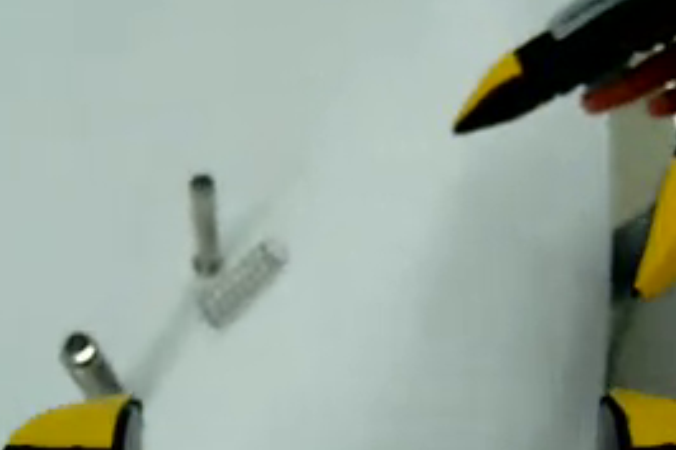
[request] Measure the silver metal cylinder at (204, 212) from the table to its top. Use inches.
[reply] 2.2 inches
